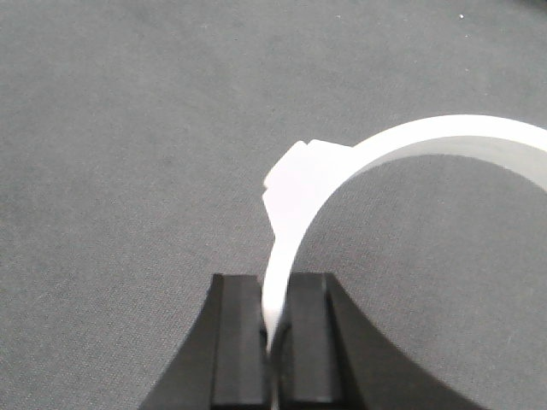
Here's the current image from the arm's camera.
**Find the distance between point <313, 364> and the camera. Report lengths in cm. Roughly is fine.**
9 centimetres

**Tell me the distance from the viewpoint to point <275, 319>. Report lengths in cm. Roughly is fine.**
10 centimetres

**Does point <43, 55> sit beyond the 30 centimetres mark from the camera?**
Yes

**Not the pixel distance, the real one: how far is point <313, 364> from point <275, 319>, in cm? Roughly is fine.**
2 centimetres

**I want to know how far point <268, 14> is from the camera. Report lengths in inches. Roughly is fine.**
21 inches

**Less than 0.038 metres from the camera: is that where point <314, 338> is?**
No

